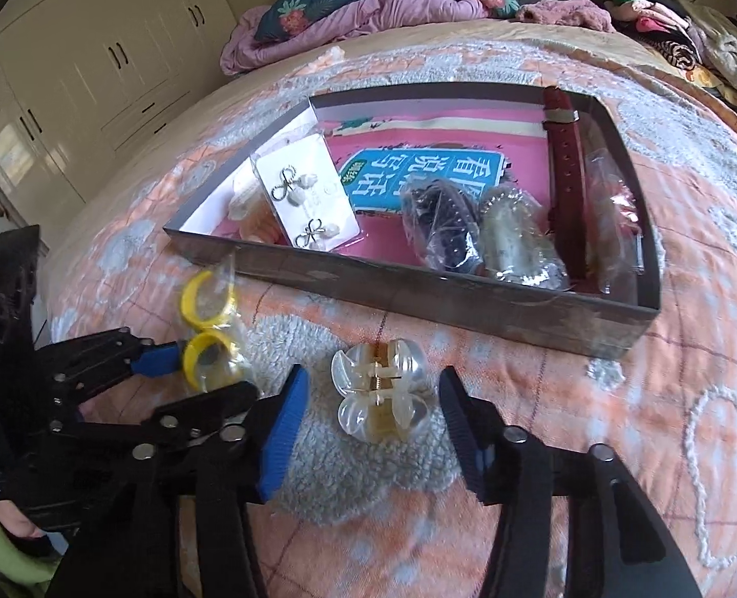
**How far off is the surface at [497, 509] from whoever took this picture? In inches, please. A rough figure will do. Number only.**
4

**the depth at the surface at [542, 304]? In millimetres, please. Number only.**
99

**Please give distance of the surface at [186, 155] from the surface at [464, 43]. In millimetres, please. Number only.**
629

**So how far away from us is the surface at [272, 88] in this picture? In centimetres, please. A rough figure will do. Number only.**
55

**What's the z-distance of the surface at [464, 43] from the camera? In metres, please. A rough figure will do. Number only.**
0.50

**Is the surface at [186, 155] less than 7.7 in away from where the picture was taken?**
no

